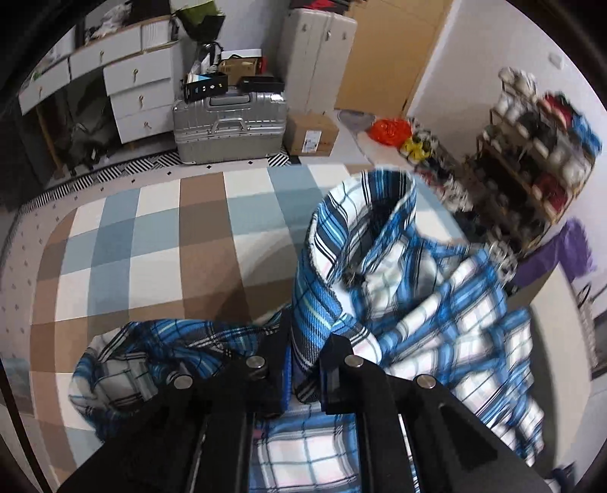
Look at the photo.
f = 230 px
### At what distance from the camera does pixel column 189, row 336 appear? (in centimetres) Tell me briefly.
Looking through the camera, pixel column 189, row 336 is about 14 cm away.

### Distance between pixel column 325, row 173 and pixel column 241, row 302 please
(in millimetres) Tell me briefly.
Pixel column 241, row 302 lies at a distance from pixel column 325, row 173 of about 182 mm.

